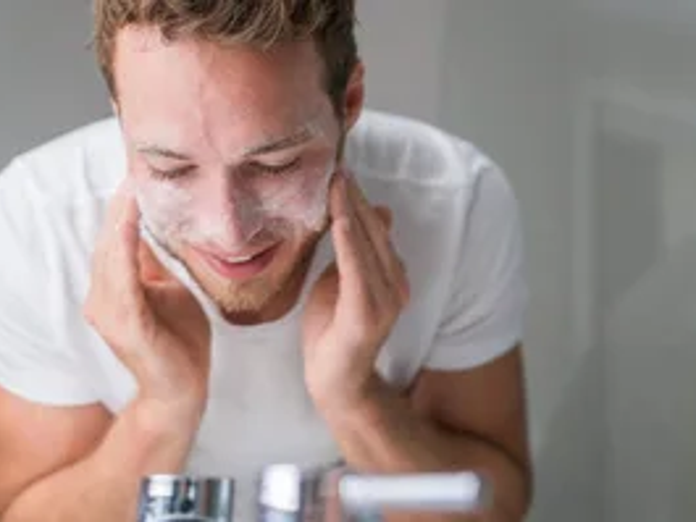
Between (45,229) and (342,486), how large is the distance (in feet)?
1.07

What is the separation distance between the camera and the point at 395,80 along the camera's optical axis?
111 centimetres

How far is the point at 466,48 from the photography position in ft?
3.79

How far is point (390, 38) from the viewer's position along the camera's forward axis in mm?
1112

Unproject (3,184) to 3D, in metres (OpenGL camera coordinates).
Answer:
(-0.29, 0.06, -1.08)

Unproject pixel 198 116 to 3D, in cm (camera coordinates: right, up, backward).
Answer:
(-12, 11, -101)

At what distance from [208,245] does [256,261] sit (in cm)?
4

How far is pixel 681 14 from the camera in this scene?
1.21 metres

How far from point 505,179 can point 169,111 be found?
1.00ft

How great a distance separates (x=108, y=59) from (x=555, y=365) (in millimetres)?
459

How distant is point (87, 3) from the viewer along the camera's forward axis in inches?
43.5

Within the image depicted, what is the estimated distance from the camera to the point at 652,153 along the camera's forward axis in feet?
3.80

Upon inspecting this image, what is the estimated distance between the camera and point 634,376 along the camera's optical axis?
3.65 feet

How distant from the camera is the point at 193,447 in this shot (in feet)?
3.37

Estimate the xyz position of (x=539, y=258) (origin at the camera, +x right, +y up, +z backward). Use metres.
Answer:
(0.17, 0.00, -1.12)

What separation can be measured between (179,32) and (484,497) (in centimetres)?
45

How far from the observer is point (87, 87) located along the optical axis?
1.09 m

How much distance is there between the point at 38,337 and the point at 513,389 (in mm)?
400
